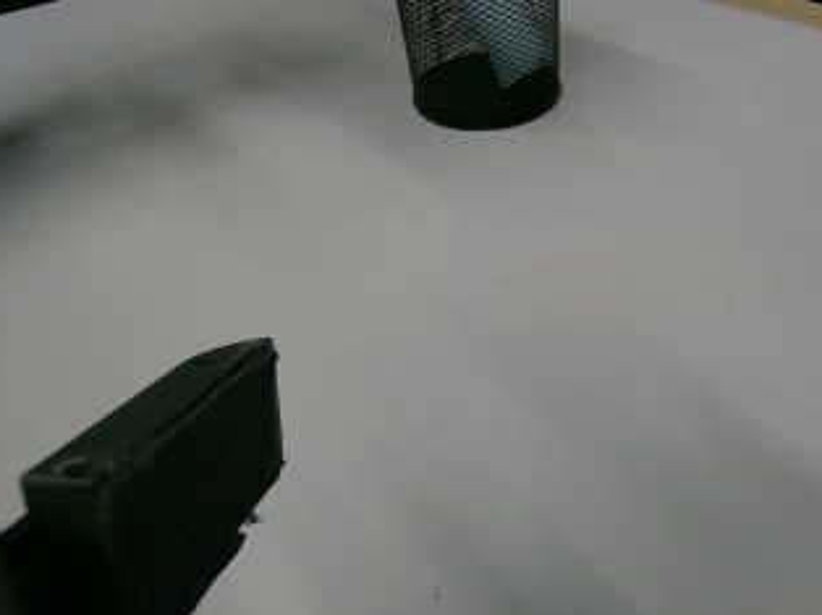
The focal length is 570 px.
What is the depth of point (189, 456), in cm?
6.6
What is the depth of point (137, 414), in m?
0.07
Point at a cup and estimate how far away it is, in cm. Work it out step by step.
Position in the image: (477, 61)
Opposite edges: (409, 65), (558, 65)
Size in the image = 558 - 409 = 149 px
Actual size ~ 7.7 cm
Depth = focal length * actual size / size in the image = 570 * 7.7 / 149 = 29.5 cm
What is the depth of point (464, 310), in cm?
21.0
